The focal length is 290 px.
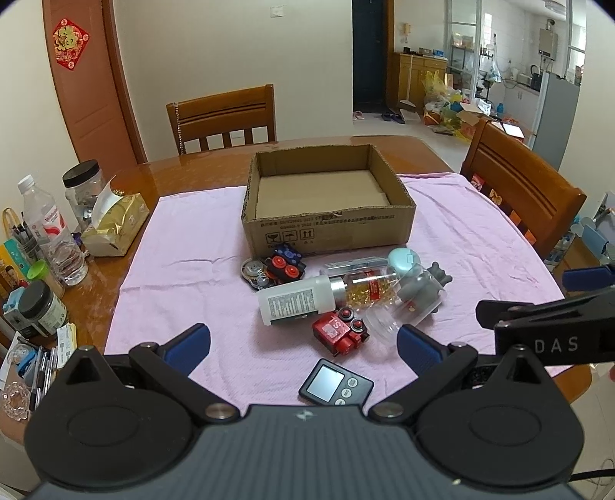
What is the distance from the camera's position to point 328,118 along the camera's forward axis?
2.132 m

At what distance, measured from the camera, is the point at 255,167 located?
543mm

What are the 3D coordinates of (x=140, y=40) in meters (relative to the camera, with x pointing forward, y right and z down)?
(1.399, -1.225, -1.625)

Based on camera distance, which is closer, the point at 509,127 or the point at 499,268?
the point at 499,268

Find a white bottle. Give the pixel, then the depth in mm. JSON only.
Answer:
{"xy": [294, 302], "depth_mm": 308}

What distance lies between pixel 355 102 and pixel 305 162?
11.869 feet

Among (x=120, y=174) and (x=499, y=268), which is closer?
(x=499, y=268)

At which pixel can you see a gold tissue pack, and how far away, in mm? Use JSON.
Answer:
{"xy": [115, 227], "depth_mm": 438}

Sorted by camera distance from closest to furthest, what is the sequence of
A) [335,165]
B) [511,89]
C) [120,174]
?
1. [335,165]
2. [120,174]
3. [511,89]

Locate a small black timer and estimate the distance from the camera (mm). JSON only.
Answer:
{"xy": [336, 387], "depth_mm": 280}

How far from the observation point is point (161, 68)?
5.294 feet

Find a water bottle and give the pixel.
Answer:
[50, 233]

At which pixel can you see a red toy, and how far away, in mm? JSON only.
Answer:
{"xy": [338, 331], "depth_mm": 311}

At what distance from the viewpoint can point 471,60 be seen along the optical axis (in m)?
2.737

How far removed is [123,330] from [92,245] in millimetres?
216

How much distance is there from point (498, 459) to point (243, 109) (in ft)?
3.497

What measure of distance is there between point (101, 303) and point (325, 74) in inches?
84.18

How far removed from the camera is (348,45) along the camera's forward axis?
1.689 meters

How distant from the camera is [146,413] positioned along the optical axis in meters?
0.053

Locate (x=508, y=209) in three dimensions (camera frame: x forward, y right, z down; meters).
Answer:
(0.573, 0.507, -0.121)

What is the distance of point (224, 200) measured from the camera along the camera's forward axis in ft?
1.833

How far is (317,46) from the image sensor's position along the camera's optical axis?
1.685 meters

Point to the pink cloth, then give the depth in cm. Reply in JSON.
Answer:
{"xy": [185, 246], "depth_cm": 46.3}
